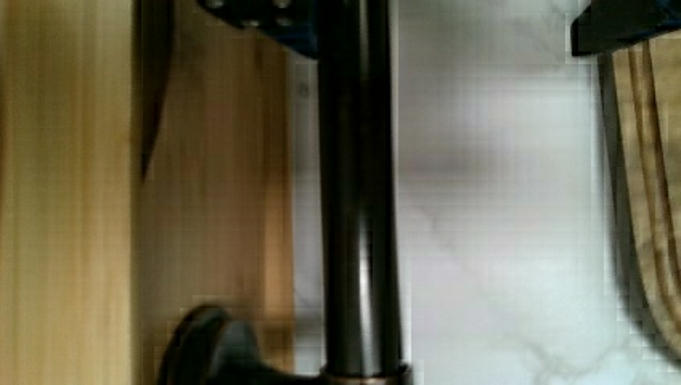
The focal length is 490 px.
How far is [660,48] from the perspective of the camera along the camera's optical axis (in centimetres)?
19.5

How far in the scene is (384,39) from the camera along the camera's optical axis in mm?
137

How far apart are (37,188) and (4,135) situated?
14mm

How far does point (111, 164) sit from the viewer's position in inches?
3.90

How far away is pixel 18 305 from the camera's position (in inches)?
3.87

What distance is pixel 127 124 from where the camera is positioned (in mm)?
100

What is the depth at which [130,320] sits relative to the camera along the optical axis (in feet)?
0.315

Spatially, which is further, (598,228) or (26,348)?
(598,228)

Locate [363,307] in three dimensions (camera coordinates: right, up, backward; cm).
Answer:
(0.4, -3.1, -12.9)

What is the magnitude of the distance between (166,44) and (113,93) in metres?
0.031

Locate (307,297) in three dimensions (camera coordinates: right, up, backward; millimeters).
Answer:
(-18, -49, -220)

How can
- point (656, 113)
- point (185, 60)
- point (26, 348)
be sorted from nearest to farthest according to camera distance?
1. point (26, 348)
2. point (185, 60)
3. point (656, 113)

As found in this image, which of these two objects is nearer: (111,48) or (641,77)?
(111,48)

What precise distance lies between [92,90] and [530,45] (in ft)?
0.590

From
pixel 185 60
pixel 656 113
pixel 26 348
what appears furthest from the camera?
pixel 656 113

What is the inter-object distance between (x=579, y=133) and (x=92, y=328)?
19.2cm

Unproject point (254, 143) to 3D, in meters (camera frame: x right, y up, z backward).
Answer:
(-0.035, 0.017, -0.188)

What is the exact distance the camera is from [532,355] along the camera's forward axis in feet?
0.676

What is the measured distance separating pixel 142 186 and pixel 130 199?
0.011 m

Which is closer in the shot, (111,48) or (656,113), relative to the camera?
(111,48)

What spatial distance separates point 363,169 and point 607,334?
139mm

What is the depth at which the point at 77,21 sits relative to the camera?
103 millimetres

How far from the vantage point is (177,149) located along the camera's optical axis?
0.130 meters
